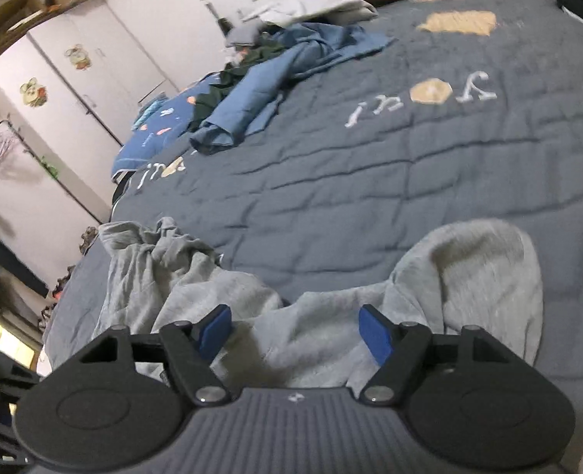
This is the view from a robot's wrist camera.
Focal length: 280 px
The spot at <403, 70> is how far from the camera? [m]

0.37

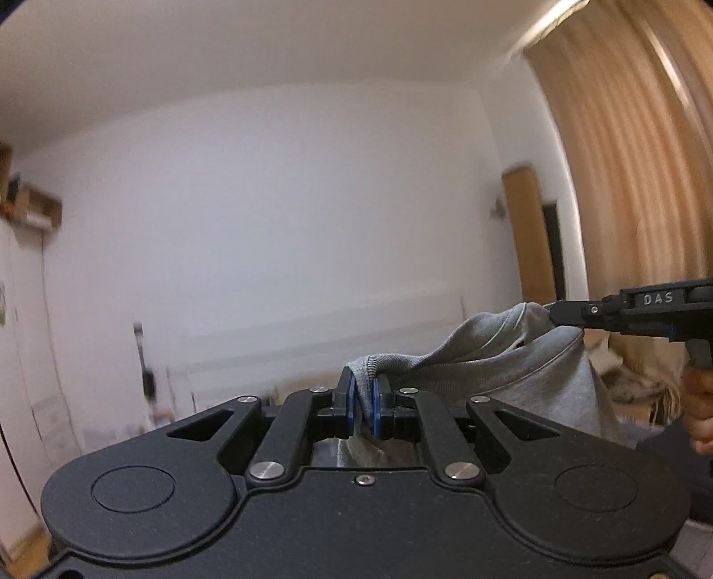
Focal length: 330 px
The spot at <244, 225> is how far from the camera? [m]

1.82

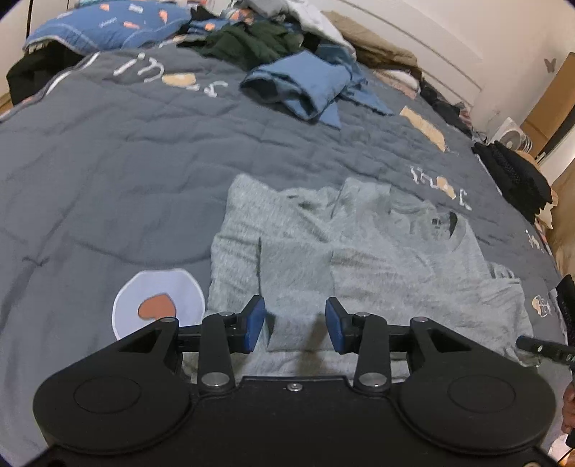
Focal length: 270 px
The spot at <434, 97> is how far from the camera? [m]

1.17

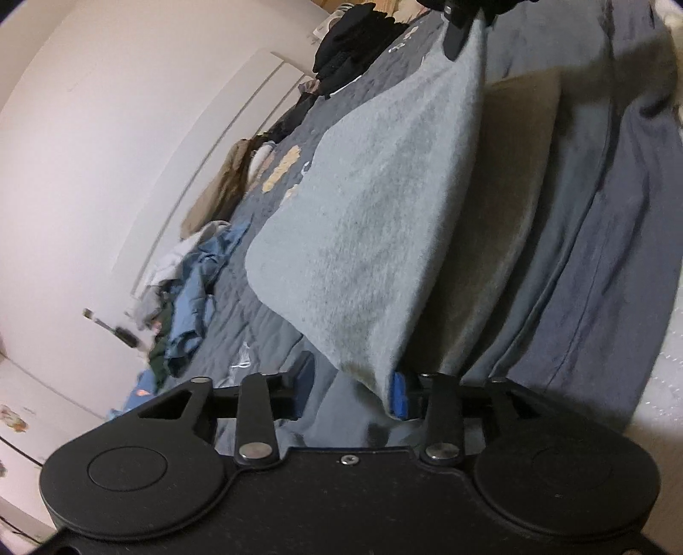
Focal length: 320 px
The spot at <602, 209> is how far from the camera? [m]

0.12

